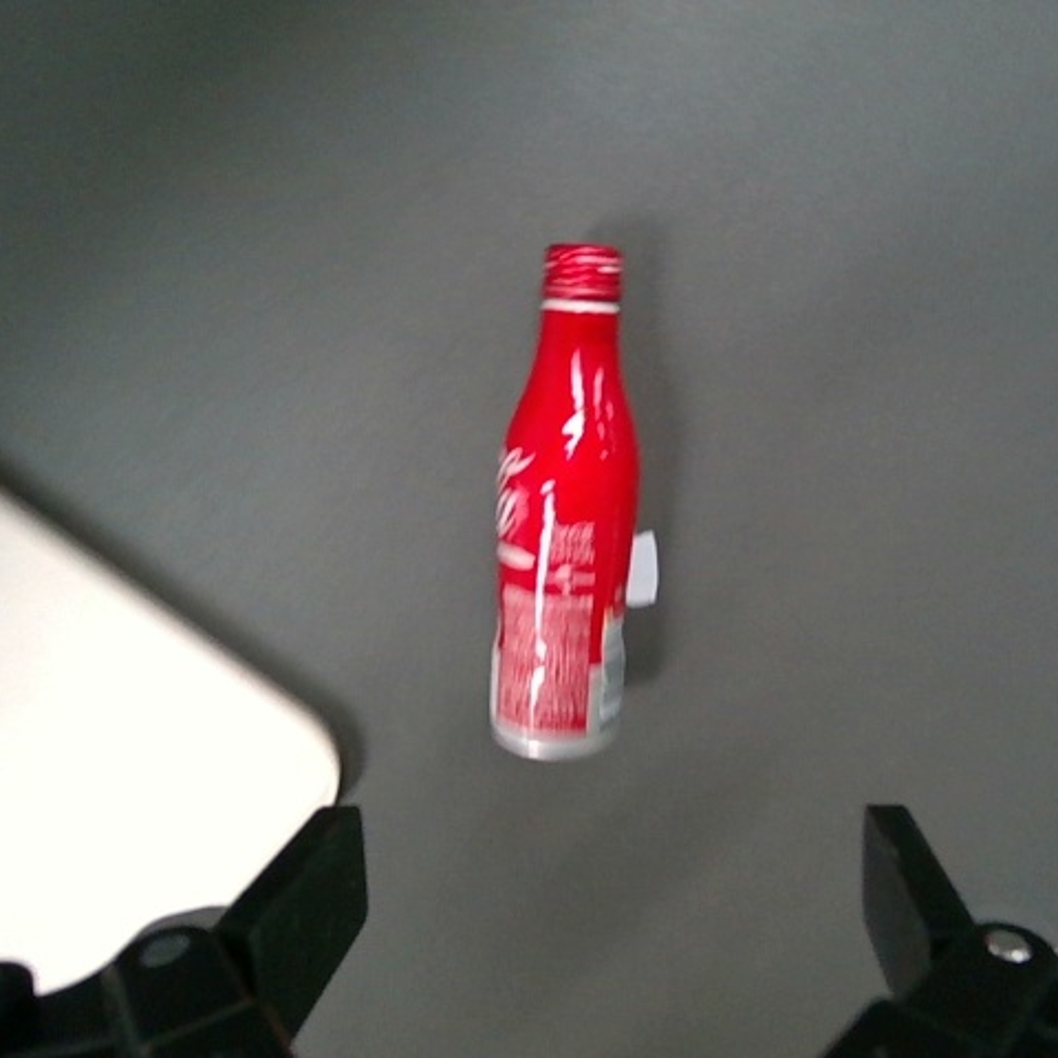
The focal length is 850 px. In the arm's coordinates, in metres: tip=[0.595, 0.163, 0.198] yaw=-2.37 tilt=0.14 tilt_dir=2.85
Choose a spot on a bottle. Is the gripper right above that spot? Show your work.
Bottle: at (563, 578)
Spot straight below the gripper: (602, 575)
Offset right in the picture ≈ -0.014 m
Offset up in the picture ≈ 0.001 m
Picture right, in the arm's axes = (cos(yaw), sin(yaw)) = (cos(-2.37), sin(-2.37)) = (-0.717, -0.697)
Picture up, in the arm's axes = (-sin(yaw), cos(yaw)) = (0.697, -0.717)
Move = offset right * picture right + offset up * picture up = -0.014 * (-0.717, -0.697) + 0.001 * (0.697, -0.717) = (0.011, 0.009) m
New position = tip + move = (0.595, 0.163) + (0.011, 0.009) = (0.606, 0.172) m
Length of the move = sqrt(0.011^2 + 0.009^2) = 0.014 m
Lined up (within 0.02 m)? 0.014 < 0.02, so yes
